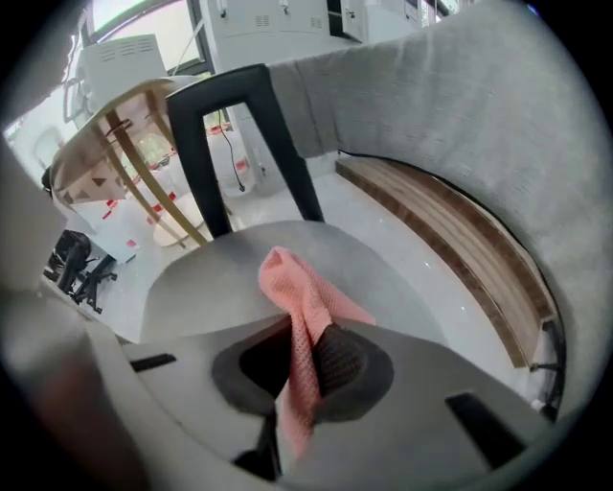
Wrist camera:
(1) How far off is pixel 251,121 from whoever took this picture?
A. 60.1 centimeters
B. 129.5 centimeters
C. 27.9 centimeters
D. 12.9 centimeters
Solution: A. 60.1 centimeters
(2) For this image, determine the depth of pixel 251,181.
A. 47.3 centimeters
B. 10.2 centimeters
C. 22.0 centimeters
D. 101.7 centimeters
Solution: D. 101.7 centimeters
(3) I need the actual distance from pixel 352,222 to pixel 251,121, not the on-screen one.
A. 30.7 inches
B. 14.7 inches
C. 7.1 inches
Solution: A. 30.7 inches
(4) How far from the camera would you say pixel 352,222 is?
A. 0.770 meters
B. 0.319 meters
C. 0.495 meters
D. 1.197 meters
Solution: A. 0.770 meters
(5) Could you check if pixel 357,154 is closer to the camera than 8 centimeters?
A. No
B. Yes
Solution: A. No
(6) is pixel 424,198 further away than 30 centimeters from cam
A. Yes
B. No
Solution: A. Yes
